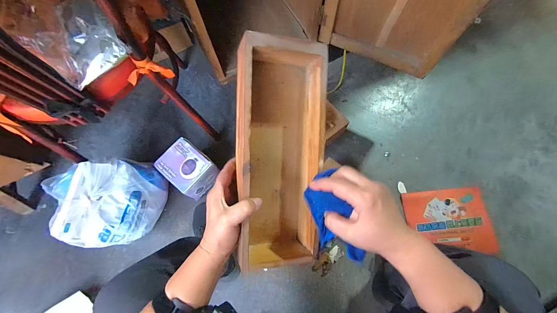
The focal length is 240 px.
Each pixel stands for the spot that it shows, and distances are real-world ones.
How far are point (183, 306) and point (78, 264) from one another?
74.7 cm

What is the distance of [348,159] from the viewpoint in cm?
84.7

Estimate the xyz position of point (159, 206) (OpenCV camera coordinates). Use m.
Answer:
(-0.367, 0.155, 0.744)

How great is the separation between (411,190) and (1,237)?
4.502 ft

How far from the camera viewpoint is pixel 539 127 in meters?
0.839

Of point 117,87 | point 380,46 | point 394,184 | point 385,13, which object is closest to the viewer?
point 117,87

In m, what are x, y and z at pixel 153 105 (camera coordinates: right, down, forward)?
(-0.468, -0.191, 0.903)

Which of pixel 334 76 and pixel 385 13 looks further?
pixel 334 76

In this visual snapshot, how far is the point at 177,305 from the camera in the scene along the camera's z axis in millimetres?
292

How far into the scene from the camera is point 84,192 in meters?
0.601

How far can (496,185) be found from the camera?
796 mm

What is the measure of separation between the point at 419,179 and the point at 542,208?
381 mm

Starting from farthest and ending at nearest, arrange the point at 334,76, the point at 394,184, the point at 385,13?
the point at 334,76 > the point at 394,184 > the point at 385,13

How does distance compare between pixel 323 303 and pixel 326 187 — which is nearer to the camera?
pixel 326 187

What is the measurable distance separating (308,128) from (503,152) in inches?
33.65

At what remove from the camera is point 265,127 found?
374 millimetres

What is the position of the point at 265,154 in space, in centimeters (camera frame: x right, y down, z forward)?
(-2.1, -0.4, 37.9)

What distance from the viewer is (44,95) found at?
1.326ft

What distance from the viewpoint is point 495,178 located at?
2.642 ft

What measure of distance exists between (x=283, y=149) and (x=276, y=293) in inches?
21.32

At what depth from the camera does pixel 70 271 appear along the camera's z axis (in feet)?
2.597

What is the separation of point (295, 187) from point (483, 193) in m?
0.750

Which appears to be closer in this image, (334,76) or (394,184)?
(394,184)
